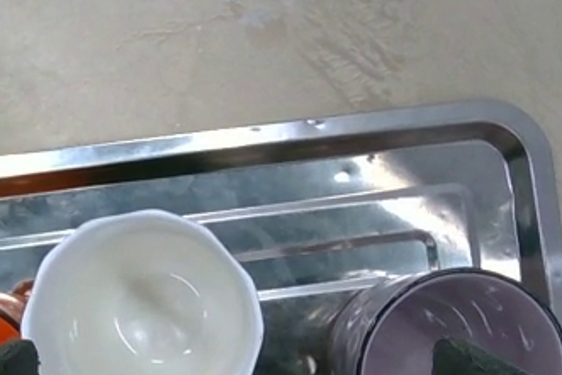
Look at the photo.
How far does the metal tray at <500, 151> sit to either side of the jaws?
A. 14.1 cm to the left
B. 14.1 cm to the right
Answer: B. 14.1 cm to the right
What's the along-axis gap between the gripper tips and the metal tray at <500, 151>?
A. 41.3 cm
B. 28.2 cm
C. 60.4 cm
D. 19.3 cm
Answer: D. 19.3 cm
